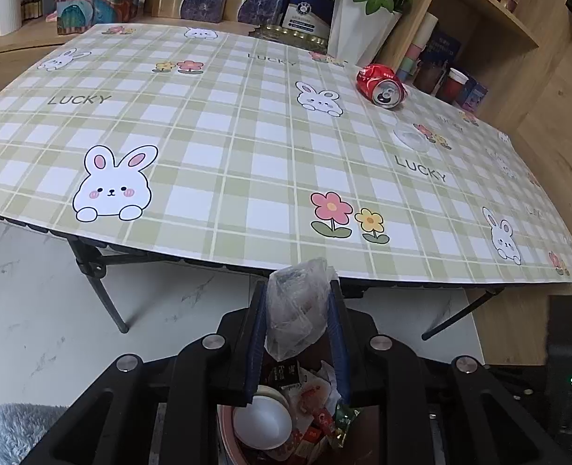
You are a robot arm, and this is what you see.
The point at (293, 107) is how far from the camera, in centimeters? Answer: 36.1 cm
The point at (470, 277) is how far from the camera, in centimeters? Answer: 26.1 cm
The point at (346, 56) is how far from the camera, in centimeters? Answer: 62.6 cm
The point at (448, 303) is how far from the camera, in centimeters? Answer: 86.7 cm
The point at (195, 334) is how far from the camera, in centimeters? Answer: 62.0 cm
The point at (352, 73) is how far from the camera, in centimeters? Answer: 53.2 cm
